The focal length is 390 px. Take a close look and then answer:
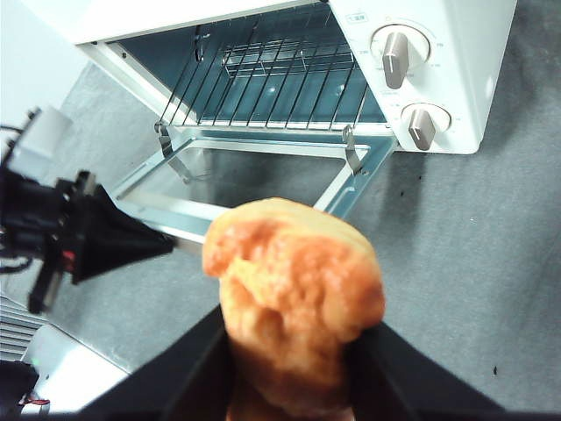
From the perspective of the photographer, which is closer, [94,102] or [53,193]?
[53,193]

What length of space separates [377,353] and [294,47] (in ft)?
1.502

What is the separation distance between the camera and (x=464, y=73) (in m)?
0.254

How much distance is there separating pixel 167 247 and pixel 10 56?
4.200ft

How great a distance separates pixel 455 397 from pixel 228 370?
5.4 cm

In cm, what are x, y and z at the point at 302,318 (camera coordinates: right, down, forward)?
(0.3, 2.4, 8.6)

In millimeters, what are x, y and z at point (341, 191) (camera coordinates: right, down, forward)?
(48, -16, 354)

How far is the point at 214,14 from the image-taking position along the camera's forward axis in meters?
0.281

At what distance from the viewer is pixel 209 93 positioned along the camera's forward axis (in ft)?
1.668

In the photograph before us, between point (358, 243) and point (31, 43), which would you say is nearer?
point (358, 243)

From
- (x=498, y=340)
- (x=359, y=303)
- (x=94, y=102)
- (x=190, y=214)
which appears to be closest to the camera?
(x=359, y=303)

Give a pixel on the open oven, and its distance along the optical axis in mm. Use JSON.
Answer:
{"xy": [456, 53], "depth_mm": 238}

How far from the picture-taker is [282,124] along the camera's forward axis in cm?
43.4

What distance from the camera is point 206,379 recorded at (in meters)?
0.084

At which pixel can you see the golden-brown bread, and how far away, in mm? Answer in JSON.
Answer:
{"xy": [294, 294], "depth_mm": 85}

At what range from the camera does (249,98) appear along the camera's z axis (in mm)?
501

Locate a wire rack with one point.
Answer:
(280, 71)

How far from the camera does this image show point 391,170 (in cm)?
39.0

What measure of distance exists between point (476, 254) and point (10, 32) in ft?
4.984

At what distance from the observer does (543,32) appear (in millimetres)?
372
